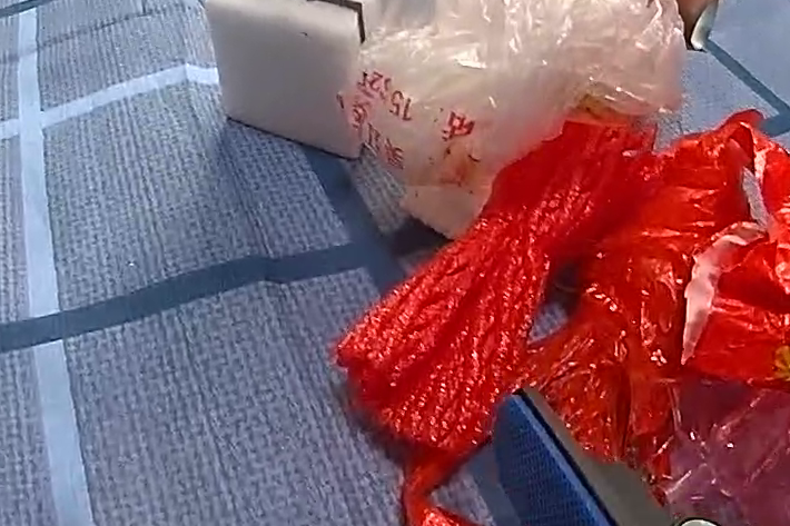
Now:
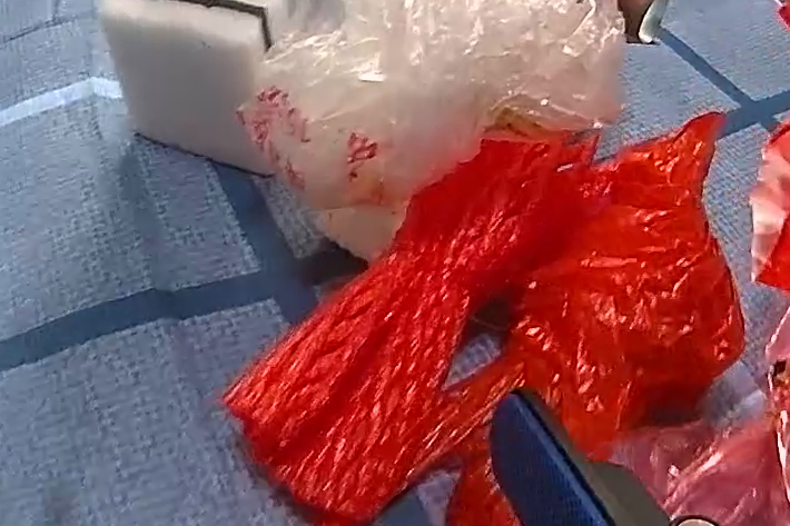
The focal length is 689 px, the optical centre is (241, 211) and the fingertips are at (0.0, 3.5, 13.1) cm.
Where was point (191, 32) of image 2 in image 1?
[295, 23]
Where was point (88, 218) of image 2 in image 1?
[187, 191]
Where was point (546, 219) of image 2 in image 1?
[614, 195]
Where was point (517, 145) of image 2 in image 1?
[592, 127]
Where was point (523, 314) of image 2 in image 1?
[592, 281]
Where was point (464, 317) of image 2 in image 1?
[546, 278]
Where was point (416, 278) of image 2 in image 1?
[505, 242]
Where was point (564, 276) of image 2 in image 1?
[628, 245]
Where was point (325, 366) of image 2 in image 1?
[431, 314]
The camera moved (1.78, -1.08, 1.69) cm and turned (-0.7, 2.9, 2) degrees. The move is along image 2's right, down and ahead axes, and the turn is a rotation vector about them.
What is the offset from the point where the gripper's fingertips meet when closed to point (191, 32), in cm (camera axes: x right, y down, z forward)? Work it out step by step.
Match in image 1: (295, 23)
Lens distortion: small
Without the rotation = (295, 23) rotated by (0.7, -2.9, -2) degrees = (253, 13)
Shift in x = 253 - 191 = 62 px
Pixels from centre = 253 - 241 = 12 px
Depth = (focal length * move right - pixels from centre * move ahead) / shift = (689 * 1.78 - 12 * 1.69) / 62 = (1226.42 - 20.28) / 62 = 1206.14 / 62 = 19.5 cm
Right of the camera ~ -1.5 cm
Down from the camera ~ -5.2 cm
From the fingertips = (right, down, depth) - fingertips = (-1.5, -5.2, 19.5) - (0.0, 3.5, 13.1) = (-1.5, -8.7, 6.4) cm
Between the fingers? no
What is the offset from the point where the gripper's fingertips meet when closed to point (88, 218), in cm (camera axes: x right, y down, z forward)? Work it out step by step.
Match in image 1: (187, 191)
Lens distortion: small
Without the rotation = (187, 191) rotated by (0.7, -2.9, -2) degrees = (151, 185)
Shift in x = 151 - 88 = 63 px
Pixels from centre = 151 - 241 = -90 px
Depth = (focal length * move right - pixels from centre * move ahead) / shift = (689 * 1.78 - (-90) * 1.69) / 63 = (1226.42 - (-152.1)) / 63 = 1378.52 / 63 = 21.9 cm
Right of the camera = (x - centre x) * depth / focal length = (88 - 241) * 21.9 / 689 = -4.9 cm
Down from the camera = (y - centre y) * depth / focal length = (218 - 211) * 21.9 / 689 = 0.2 cm
From the fingertips = (right, down, depth) - fingertips = (-4.9, 0.2, 21.9) - (0.0, 3.5, 13.1) = (-4.9, -3.3, 8.8) cm
Between the fingers? no
